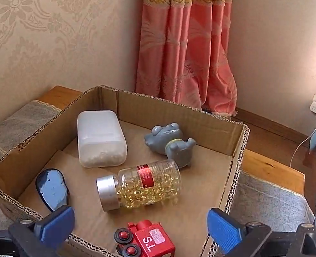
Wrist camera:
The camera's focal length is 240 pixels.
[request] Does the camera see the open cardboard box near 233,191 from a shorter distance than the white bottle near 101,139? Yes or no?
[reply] yes
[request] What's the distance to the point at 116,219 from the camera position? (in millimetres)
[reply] The point at 116,219 sits about 262 millimetres away.
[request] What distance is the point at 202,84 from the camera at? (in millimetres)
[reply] Estimated at 1066 millimetres.
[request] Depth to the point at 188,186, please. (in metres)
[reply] About 0.313 metres.
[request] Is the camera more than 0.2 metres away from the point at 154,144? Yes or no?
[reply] yes
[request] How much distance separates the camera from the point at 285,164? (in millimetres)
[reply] The camera is 1179 millimetres from the point at 285,164.
